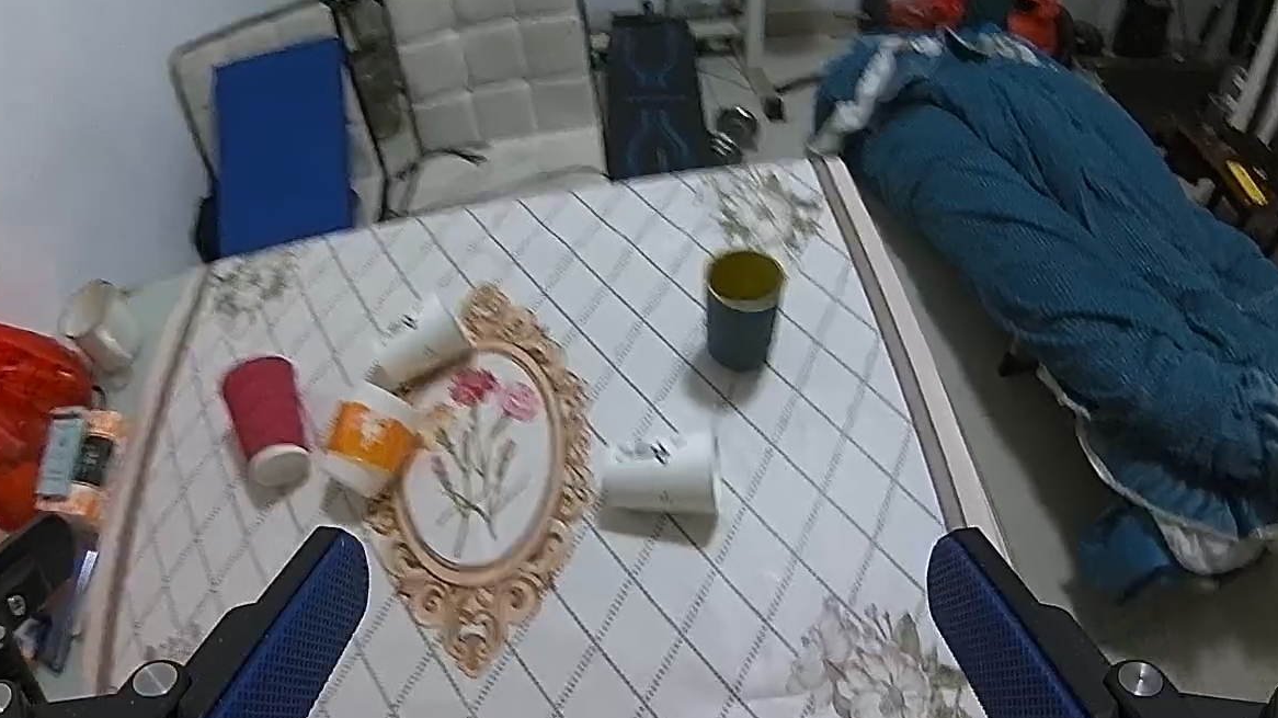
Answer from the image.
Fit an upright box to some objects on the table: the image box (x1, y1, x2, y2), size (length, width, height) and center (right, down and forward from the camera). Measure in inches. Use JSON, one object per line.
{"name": "white paper cup", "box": [600, 429, 718, 515], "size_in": [3.7, 2.1, 2.7], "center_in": [0.7, 4.0, 21.6]}
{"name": "orange and white cup", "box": [321, 381, 422, 500], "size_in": [3.5, 2.7, 3.0], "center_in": [-9.5, 3.3, 22.7]}
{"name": "red paper cup", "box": [221, 356, 309, 489], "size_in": [4.3, 2.9, 3.1], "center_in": [-14.1, 2.7, 23.4]}
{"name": "dark green cup", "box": [706, 250, 785, 371], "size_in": [2.5, 2.4, 4.1], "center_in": [3.8, -1.5, 24.5]}

